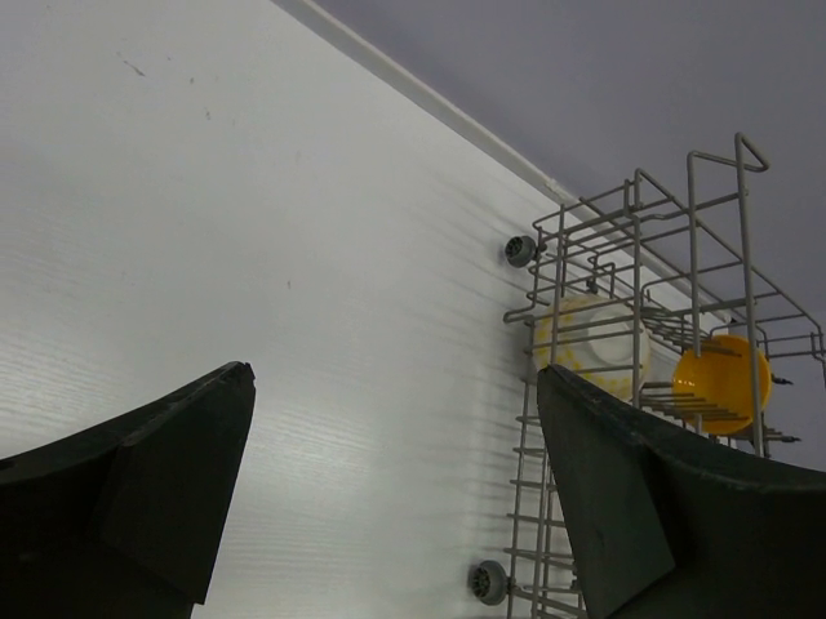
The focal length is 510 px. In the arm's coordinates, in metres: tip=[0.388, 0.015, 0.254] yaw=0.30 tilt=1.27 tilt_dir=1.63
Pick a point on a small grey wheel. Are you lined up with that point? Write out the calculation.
Small grey wheel: at (488, 577)
Spot straight below the gripper: (189, 428)
Error right in the image: about 0.254 m
Error up in the image: about -0.116 m
Image right, in the arm's axes = (cos(yaw), sin(yaw)) = (cos(0.30), sin(0.30)) = (0.955, 0.296)
Image up, in the arm's axes = (-sin(yaw), cos(yaw)) = (-0.296, 0.955)
Move = error right * image right + error up * image up = 0.254 * (0.955, 0.296) + (-0.116) * (-0.296, 0.955) = (0.277, -0.036) m
New position = tip + move = (0.388, 0.015) + (0.277, -0.036) = (0.665, -0.021) m
Length of the move = sqrt(0.277^2 + (-0.036)^2) = 0.279 m
Lined up (within 0.02 m)? 0.279 >= 0.02, so no
